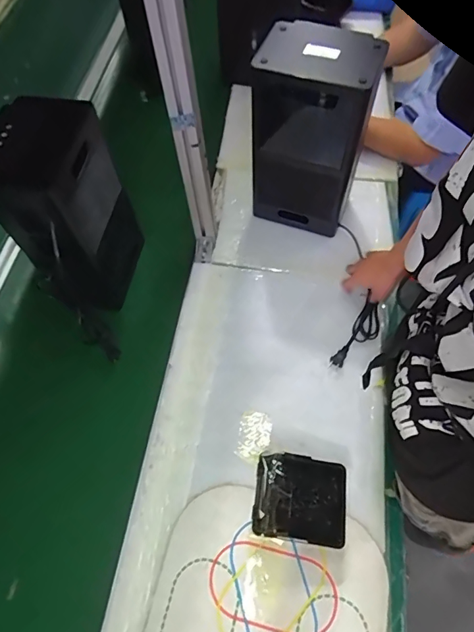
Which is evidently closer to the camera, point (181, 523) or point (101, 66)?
point (181, 523)

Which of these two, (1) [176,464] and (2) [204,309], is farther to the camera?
(2) [204,309]

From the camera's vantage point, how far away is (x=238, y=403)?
78.5 cm

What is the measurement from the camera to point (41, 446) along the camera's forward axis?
2.977 ft

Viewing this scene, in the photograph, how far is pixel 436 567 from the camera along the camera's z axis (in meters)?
1.33

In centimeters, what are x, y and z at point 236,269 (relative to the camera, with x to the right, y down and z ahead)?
(-0.1, -9.9, 93.4)

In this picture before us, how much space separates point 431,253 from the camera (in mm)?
384

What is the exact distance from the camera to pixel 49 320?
0.84m

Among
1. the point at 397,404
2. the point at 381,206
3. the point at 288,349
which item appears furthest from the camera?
the point at 381,206

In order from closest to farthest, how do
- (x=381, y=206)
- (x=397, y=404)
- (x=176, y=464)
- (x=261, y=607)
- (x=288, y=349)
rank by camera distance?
1. (x=397, y=404)
2. (x=261, y=607)
3. (x=176, y=464)
4. (x=288, y=349)
5. (x=381, y=206)

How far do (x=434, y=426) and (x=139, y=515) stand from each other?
49.1 centimetres

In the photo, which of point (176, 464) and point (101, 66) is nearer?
point (176, 464)

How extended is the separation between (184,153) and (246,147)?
0.35 metres

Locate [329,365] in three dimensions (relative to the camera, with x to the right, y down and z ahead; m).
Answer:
(0.172, 0.093, 0.814)

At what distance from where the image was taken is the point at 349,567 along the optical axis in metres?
0.66

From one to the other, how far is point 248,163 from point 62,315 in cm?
55.1

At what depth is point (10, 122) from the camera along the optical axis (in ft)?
2.19

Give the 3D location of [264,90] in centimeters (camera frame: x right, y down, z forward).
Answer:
(4.7, -38.0, 73.5)

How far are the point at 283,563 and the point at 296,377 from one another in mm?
304

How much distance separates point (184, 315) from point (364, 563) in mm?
521

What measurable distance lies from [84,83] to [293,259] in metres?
0.82

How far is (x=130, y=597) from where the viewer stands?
65.4 cm

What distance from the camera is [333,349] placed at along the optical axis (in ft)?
2.75
